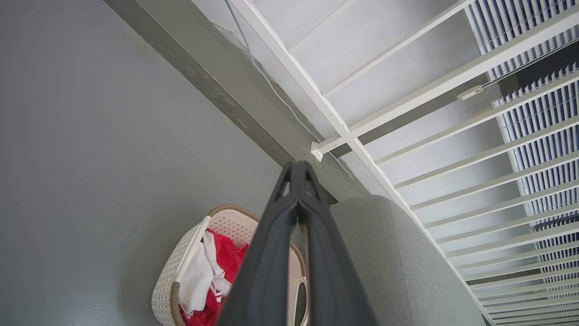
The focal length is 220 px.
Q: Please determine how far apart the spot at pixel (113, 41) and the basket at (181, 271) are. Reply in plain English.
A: roughly 59.4 cm
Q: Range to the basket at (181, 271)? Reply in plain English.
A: Somewhere near 32.2 cm.
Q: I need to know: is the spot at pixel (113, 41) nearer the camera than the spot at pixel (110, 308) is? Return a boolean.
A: False
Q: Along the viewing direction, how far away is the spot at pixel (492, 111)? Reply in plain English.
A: The depth is 76.8 cm.
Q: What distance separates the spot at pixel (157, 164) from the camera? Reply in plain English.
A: The spot at pixel (157, 164) sits about 51.1 cm away.
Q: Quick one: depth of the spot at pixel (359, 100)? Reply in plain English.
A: I'd say 105.1 cm.
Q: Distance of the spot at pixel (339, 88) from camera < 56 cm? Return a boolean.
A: False
